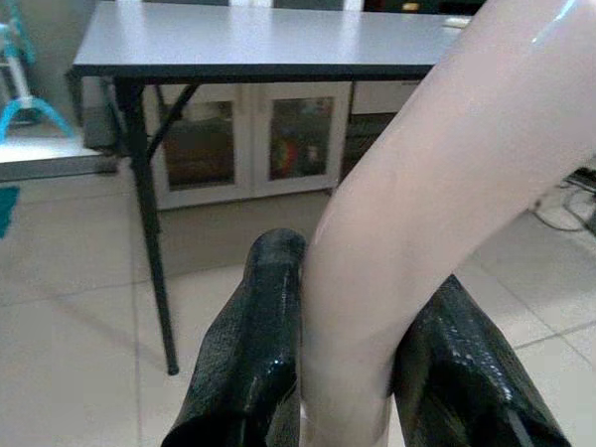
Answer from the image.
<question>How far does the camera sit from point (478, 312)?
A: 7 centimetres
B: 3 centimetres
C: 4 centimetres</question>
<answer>A: 7 centimetres</answer>
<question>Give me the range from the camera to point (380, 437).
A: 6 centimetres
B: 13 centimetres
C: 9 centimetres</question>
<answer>C: 9 centimetres</answer>
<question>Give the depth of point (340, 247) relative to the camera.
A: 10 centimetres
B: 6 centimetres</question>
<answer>B: 6 centimetres</answer>
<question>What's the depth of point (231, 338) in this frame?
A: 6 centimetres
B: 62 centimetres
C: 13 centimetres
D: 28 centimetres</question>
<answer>A: 6 centimetres</answer>
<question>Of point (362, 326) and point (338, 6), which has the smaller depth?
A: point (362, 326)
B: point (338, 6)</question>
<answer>A: point (362, 326)</answer>
